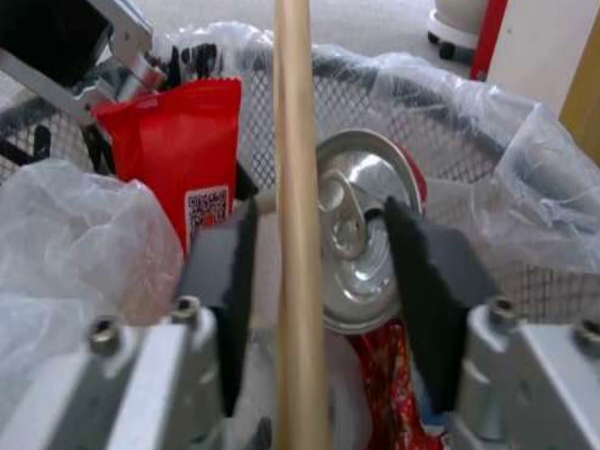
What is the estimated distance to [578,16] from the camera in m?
1.024

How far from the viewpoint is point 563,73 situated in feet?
3.521

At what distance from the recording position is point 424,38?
166.9 cm

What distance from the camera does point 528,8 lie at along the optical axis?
1.124 metres

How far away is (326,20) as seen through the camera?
1.769 m

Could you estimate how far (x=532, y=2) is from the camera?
1.112 m

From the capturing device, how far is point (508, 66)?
120.5cm

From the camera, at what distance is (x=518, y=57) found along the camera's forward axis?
3.852ft

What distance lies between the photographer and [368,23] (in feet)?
5.832
